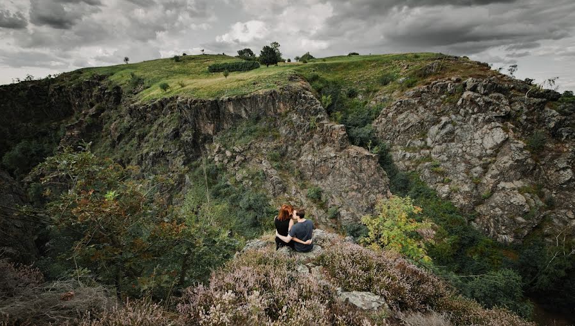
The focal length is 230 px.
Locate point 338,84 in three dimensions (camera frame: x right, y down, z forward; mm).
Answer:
(7090, -10878, 31999)

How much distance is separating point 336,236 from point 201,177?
20650mm

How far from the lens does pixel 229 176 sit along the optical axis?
2583 cm

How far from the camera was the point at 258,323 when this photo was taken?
140 inches

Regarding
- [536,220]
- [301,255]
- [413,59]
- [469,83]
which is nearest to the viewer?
[301,255]

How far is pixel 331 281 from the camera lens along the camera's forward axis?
5.24m

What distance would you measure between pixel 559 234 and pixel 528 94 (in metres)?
12.5

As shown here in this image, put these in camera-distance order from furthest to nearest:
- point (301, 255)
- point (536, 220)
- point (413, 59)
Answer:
point (413, 59) > point (536, 220) > point (301, 255)

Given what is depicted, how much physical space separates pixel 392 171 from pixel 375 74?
1541 cm

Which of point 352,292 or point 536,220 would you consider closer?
point 352,292

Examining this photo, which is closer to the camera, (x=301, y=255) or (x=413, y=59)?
(x=301, y=255)

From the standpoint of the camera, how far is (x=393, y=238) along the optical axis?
10.8 meters

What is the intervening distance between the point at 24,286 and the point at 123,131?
36720 millimetres

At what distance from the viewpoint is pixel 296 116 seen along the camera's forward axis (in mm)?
25833

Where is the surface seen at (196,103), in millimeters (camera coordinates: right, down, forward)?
(-10858, -7091, 27433)

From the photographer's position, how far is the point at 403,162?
2501 cm

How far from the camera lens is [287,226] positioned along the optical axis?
24.1 feet

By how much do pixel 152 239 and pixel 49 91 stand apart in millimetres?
63316

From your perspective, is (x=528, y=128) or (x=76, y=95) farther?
(x=76, y=95)

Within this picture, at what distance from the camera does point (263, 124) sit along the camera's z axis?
2667 cm

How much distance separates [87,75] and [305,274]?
64.8 meters

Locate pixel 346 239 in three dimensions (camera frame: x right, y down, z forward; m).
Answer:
(2.87, 3.76, 11.27)

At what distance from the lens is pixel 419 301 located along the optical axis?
505 cm
